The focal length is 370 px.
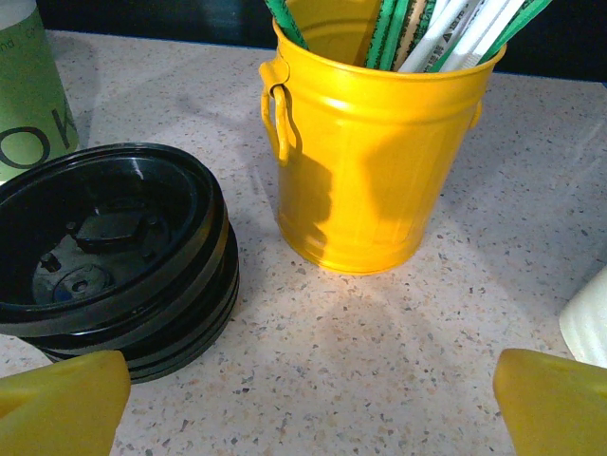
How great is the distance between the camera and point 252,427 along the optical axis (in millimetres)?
153

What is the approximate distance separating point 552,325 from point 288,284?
0.14m

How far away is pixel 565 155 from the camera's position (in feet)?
0.98

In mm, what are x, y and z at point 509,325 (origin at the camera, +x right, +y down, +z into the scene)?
(107, 49, 192)

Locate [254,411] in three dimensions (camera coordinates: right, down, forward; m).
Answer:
(-0.021, 0.076, 0.157)

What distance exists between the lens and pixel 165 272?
0.11 m

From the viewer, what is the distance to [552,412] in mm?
73

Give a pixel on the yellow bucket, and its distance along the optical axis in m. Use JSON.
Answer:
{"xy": [379, 161], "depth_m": 0.149}

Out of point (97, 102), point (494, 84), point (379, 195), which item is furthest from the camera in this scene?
point (494, 84)

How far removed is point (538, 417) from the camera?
77 millimetres

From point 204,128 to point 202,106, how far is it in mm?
33

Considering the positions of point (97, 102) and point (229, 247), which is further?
point (97, 102)

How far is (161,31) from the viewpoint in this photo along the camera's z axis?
1.381 ft

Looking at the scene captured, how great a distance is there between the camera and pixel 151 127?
0.29 metres

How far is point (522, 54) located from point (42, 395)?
49.8cm

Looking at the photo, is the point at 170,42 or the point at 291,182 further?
the point at 170,42

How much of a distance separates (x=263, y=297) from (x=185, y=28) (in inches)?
14.31

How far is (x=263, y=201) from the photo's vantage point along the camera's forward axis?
241 millimetres
